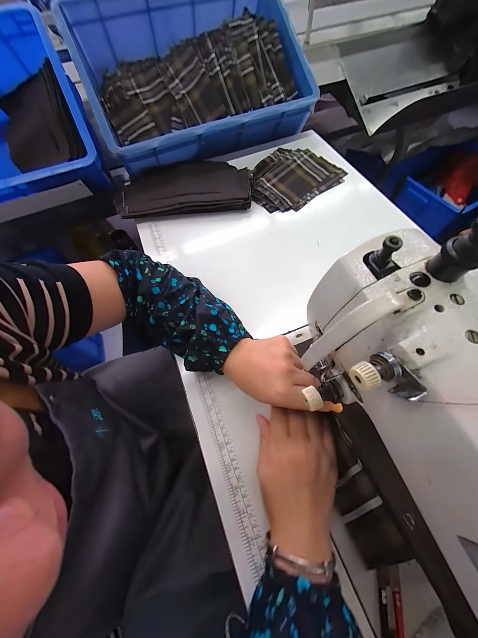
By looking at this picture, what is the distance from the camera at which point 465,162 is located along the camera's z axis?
3.444 ft

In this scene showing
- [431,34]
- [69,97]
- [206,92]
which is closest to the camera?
[69,97]

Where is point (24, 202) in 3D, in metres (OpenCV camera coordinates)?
(-0.466, -0.253, 0.473)

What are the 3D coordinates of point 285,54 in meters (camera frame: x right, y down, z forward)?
(0.114, -0.649, 0.534)

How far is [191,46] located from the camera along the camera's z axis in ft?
1.578

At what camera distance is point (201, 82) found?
19.73 inches

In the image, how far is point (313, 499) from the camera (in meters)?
0.214

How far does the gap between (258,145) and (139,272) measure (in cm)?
51.7

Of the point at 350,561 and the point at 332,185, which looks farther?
the point at 332,185

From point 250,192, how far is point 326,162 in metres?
0.226

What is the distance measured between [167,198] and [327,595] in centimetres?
61.8

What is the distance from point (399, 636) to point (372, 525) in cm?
11.1

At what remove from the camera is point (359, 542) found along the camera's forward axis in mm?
215

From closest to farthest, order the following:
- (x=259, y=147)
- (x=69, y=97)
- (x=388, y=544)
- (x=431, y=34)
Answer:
(x=388, y=544) < (x=69, y=97) < (x=259, y=147) < (x=431, y=34)

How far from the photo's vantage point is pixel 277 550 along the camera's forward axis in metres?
0.200

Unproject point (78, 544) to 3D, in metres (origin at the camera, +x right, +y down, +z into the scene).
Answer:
(-0.138, 0.193, 0.187)

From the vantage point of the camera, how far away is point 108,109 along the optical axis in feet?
1.656

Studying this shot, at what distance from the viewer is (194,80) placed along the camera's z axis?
1.724ft

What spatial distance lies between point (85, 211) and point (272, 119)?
0.544m

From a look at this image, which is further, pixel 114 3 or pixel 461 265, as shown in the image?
pixel 114 3

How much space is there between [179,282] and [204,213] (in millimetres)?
240

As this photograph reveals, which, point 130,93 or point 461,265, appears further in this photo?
point 130,93

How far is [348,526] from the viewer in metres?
0.228
